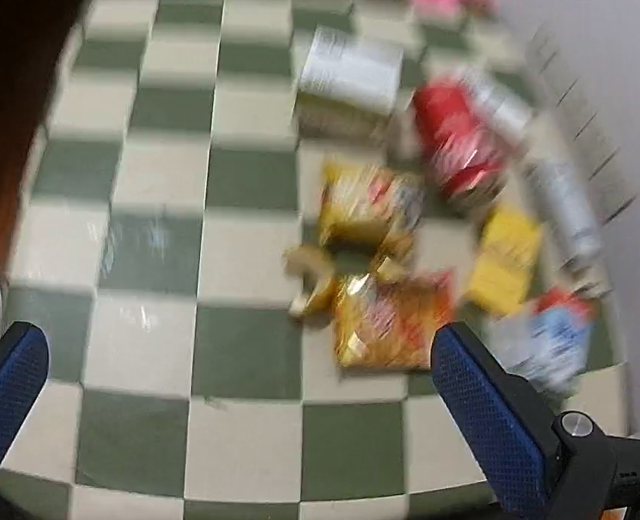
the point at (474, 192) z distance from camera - 373 millimeters.
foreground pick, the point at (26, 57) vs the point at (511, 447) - The point at (511, 447).
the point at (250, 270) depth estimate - 347 millimeters.
